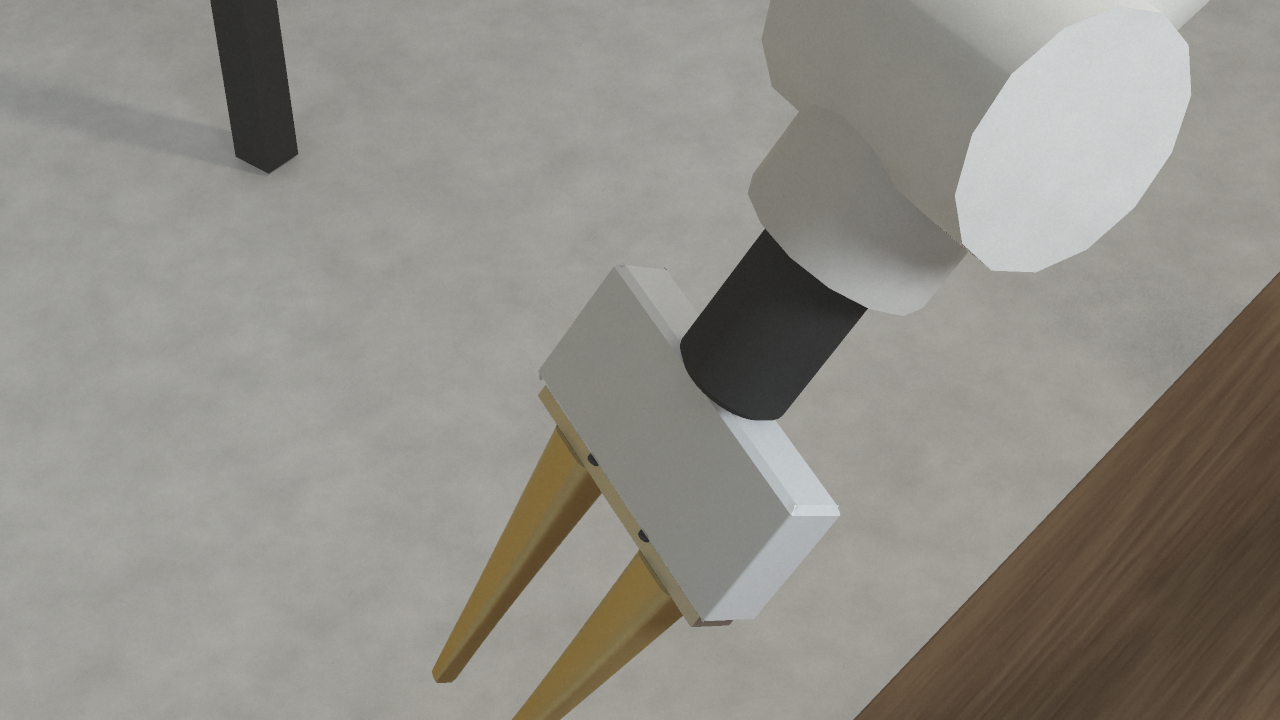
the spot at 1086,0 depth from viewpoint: 67 centimetres
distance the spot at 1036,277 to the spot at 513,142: 55 centimetres
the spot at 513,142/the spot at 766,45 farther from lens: The spot at 513,142
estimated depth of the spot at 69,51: 265 centimetres
